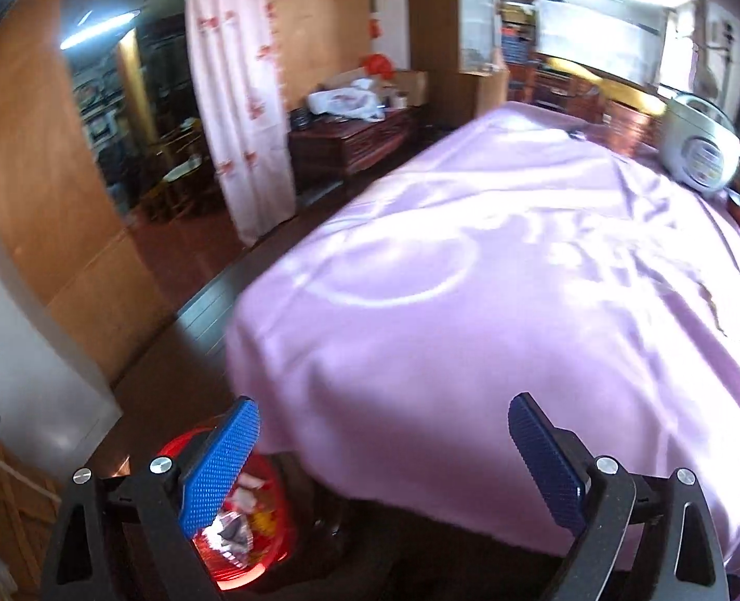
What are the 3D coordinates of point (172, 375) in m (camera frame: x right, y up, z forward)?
(-0.836, -0.309, 1.133)

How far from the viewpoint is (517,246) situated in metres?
0.263

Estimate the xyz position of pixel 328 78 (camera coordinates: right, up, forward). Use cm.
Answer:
(-30.0, 150.6, 177.3)

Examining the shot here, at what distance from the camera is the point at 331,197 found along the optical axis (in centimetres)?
199.0

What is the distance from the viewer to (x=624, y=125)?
0.435 m

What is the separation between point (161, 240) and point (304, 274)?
102.35 inches

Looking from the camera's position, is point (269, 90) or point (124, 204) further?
point (124, 204)

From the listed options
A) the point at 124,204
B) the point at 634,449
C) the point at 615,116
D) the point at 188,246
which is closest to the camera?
the point at 634,449

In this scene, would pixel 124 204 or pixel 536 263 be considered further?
pixel 124 204

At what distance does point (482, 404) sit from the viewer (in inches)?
6.25

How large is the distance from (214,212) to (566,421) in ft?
8.924

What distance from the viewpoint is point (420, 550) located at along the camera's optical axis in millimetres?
638

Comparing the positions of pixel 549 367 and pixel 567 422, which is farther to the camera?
pixel 549 367

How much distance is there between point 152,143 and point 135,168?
374 mm

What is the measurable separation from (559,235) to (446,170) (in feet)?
0.517

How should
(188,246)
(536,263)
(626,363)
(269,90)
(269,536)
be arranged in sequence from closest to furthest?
1. (626,363)
2. (536,263)
3. (269,536)
4. (269,90)
5. (188,246)

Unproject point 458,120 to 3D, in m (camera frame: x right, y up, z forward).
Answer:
(0.658, 1.389, 2.106)

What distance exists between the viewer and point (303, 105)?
1.711 metres

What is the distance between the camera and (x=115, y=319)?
1159mm

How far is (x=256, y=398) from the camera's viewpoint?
209 mm

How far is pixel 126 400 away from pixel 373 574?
1.184 m

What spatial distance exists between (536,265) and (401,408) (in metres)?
0.173

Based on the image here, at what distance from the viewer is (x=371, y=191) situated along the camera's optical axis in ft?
1.069
